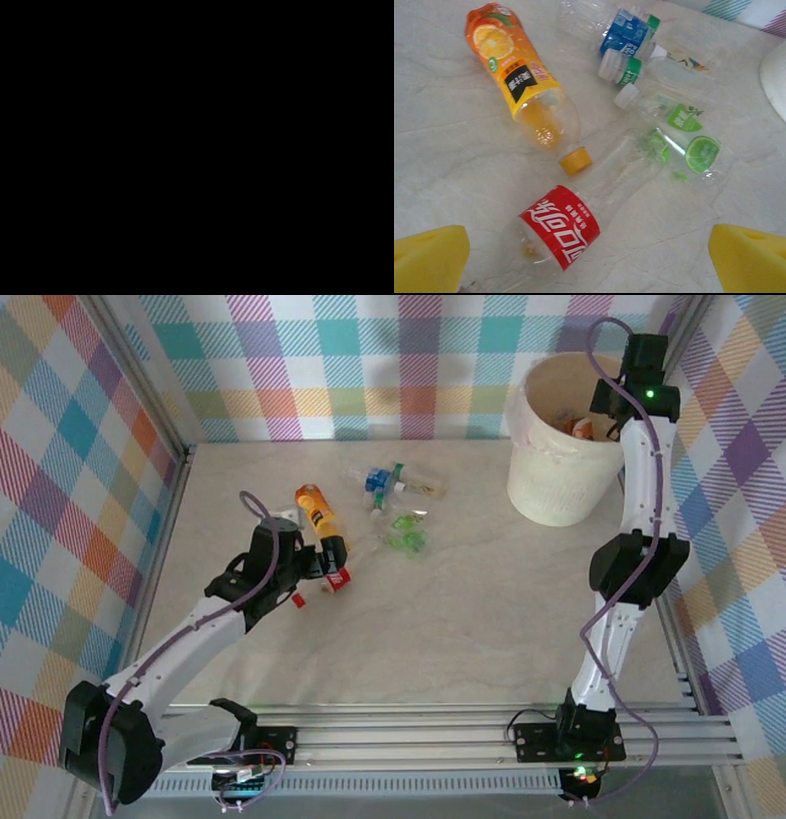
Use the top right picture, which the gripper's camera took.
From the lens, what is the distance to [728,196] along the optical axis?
1.099 ft

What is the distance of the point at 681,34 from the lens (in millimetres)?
365

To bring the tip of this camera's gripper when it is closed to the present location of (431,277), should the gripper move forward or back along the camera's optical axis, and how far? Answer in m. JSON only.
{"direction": "back", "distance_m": 0.020}

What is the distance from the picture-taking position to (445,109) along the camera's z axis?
0.258 m

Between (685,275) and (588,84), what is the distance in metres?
0.266

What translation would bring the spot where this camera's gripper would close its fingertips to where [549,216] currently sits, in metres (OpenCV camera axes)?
(-0.030, 0.021, 0.100)

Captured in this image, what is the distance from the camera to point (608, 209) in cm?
22.0

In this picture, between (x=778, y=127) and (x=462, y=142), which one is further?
(x=778, y=127)

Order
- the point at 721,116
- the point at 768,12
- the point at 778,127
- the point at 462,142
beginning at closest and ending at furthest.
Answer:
1. the point at 462,142
2. the point at 721,116
3. the point at 778,127
4. the point at 768,12

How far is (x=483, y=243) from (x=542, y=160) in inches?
3.99

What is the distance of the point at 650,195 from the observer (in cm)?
29.7

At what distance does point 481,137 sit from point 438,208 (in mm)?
81

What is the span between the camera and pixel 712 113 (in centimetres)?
39.1

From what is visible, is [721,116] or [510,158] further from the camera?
[721,116]

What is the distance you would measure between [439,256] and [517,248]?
0.166 m

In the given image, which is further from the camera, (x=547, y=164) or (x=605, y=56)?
(x=605, y=56)

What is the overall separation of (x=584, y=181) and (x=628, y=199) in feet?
0.284

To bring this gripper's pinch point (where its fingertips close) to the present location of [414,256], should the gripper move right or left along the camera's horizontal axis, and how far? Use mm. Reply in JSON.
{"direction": "left", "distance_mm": 49}

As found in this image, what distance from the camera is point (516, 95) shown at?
234 mm

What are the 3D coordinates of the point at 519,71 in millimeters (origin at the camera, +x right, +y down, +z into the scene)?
(-66, -76, 238)

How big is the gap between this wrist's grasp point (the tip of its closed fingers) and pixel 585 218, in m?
0.108

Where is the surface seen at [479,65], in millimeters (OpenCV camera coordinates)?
(-130, -101, 292)

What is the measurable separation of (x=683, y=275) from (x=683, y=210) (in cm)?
7.5

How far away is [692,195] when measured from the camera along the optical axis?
1.039ft

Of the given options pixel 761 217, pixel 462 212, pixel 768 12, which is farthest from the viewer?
pixel 768 12

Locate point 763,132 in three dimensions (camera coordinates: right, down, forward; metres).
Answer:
(0.309, -0.026, 0.415)

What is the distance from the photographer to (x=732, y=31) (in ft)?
1.685
